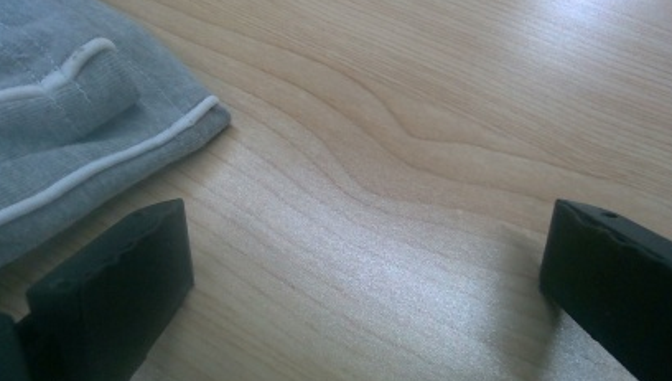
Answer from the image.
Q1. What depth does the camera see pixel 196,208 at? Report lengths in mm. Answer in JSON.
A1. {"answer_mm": 105}

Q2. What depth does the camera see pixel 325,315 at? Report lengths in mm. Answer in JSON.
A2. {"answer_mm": 92}

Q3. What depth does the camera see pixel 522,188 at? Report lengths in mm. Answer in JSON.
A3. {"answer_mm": 108}

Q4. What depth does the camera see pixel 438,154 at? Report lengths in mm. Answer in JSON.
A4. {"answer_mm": 114}

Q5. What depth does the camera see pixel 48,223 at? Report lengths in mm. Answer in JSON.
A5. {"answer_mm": 84}

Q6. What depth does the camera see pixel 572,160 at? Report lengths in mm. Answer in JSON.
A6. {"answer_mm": 113}

